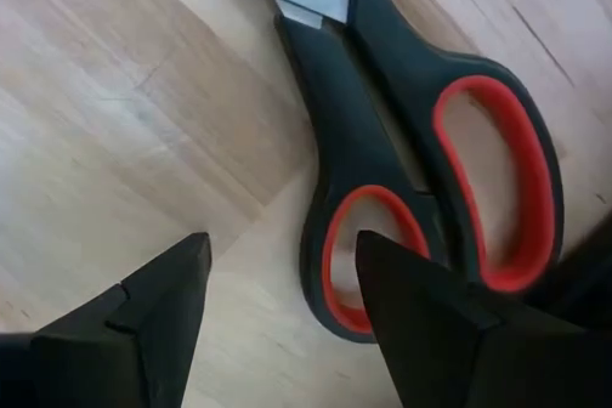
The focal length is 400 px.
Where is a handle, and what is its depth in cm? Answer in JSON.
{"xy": [425, 74], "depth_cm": 9.6}
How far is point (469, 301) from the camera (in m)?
0.067
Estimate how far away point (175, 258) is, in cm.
8.7
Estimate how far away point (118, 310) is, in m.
0.065
